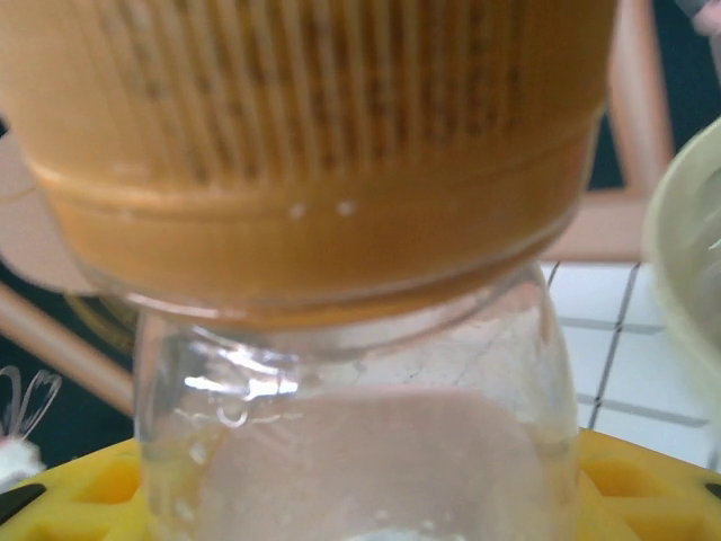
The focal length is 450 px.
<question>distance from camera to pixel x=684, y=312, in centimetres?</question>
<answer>18.3 centimetres</answer>
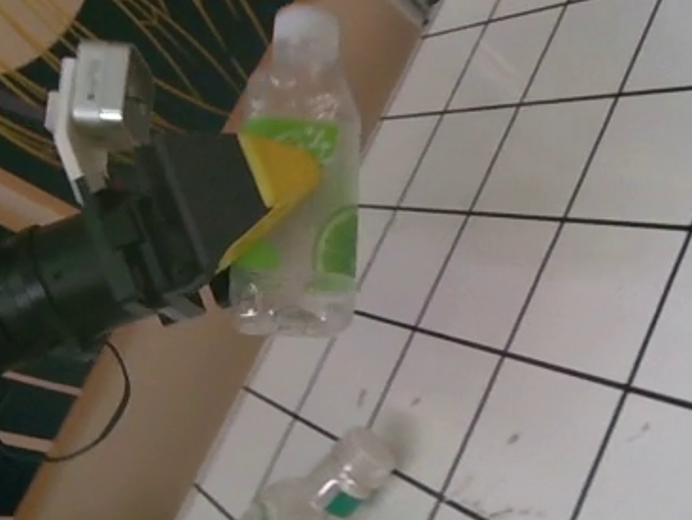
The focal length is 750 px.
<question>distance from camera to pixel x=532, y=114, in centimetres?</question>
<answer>57.6 centimetres</answer>
